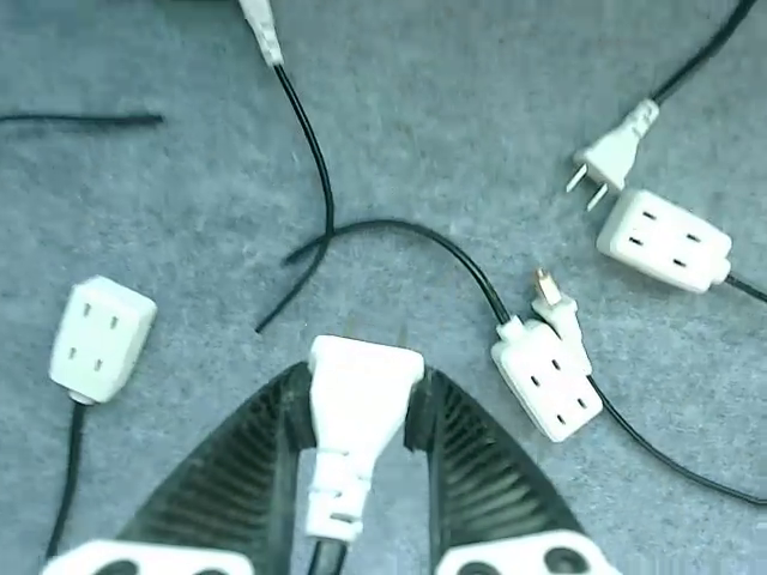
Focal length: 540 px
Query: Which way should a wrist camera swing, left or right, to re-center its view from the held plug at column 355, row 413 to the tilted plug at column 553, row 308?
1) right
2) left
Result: 1
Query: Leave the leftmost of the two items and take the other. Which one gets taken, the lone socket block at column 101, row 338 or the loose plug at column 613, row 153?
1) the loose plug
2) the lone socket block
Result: 1
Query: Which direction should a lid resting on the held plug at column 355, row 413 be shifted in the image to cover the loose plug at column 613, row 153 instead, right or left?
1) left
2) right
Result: 2
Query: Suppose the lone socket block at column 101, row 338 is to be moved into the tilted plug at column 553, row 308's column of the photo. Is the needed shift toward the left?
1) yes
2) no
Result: 2
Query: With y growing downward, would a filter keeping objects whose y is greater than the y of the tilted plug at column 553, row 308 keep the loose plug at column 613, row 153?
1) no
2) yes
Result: 1
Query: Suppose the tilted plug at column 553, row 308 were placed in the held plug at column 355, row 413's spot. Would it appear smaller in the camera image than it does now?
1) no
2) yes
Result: 1
